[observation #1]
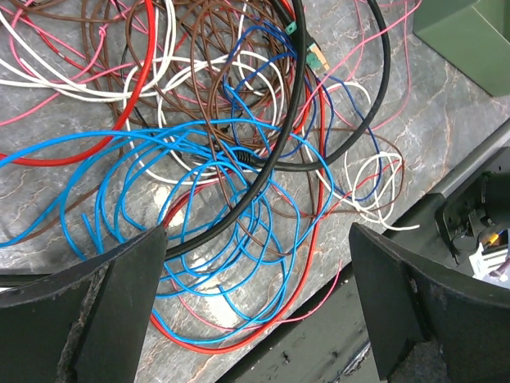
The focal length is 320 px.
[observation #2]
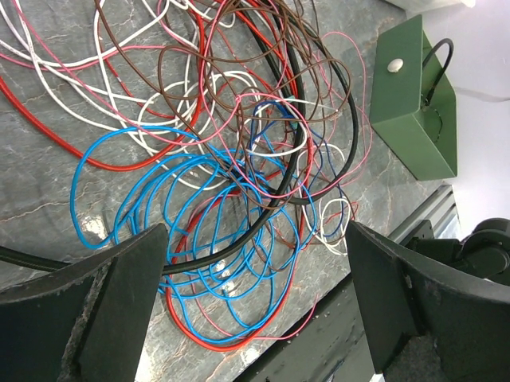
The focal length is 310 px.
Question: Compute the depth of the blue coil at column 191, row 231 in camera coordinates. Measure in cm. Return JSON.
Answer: {"result_cm": 21.8}

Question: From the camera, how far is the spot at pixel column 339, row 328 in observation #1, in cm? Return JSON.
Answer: {"result_cm": 26.4}

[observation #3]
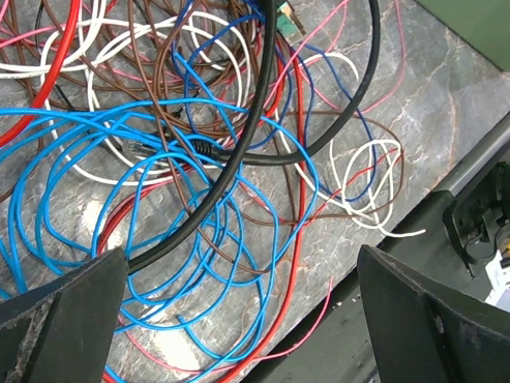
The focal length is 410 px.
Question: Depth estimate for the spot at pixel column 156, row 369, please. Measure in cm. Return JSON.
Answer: {"result_cm": 19.4}

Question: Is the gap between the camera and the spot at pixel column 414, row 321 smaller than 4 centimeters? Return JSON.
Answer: {"result": false}

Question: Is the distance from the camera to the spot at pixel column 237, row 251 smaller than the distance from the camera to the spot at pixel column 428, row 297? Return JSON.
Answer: {"result": false}

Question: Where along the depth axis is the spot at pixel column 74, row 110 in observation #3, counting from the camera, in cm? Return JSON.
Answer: {"result_cm": 18.2}

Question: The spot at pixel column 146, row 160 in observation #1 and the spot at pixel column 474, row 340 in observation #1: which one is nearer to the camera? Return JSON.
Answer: {"result": "spot at pixel column 474, row 340 in observation #1"}

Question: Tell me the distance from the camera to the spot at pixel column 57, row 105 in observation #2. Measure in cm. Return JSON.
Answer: {"result_cm": 17.0}

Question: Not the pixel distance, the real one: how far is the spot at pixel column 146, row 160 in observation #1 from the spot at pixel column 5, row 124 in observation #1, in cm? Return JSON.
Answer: {"result_cm": 6.9}

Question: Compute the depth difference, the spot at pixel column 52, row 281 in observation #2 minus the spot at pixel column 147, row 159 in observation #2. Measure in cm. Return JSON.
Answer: {"result_cm": -11.9}

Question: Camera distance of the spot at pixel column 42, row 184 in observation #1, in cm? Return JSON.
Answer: {"result_cm": 16.7}

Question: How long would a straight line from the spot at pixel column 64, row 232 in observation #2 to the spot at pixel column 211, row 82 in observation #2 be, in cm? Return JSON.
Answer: {"result_cm": 14.7}

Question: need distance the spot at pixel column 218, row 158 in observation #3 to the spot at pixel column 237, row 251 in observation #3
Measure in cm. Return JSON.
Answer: {"result_cm": 4.9}

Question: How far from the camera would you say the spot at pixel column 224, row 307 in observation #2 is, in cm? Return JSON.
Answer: {"result_cm": 23.2}

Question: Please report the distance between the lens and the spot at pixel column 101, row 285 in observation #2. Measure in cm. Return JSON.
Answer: {"result_cm": 8.8}

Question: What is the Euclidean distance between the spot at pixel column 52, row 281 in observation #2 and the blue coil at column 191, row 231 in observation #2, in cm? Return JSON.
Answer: {"result_cm": 13.6}

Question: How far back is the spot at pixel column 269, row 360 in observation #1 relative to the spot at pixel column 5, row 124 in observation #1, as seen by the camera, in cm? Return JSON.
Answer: {"result_cm": 6.8}

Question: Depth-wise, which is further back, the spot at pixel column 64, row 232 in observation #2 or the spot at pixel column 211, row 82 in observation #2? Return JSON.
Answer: {"result": "spot at pixel column 211, row 82 in observation #2"}

